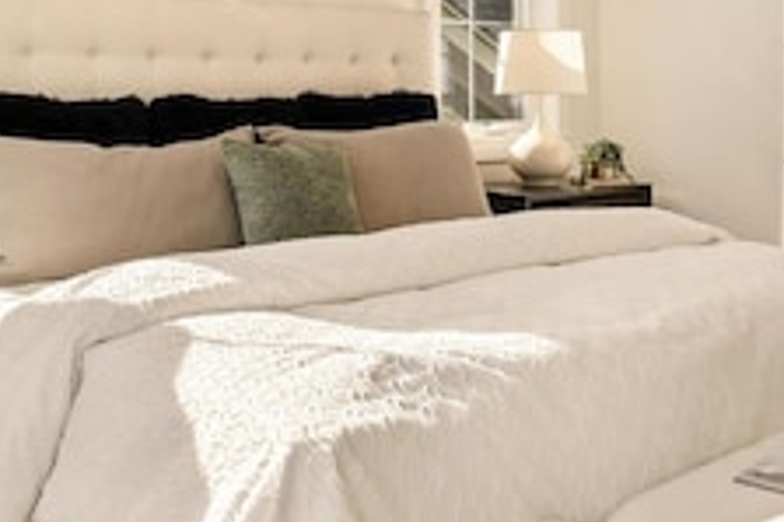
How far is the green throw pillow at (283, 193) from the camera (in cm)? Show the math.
Edges: (228, 191), (354, 191)
Actual size ≈ 30.8 cm
Size in pixels = 354 − 228 = 126 px
Focal length ≈ 1160 px
Distance from the camera = focal length × actual size / size in pixels = 1160 × 30.8 / 126 = 283.6 cm
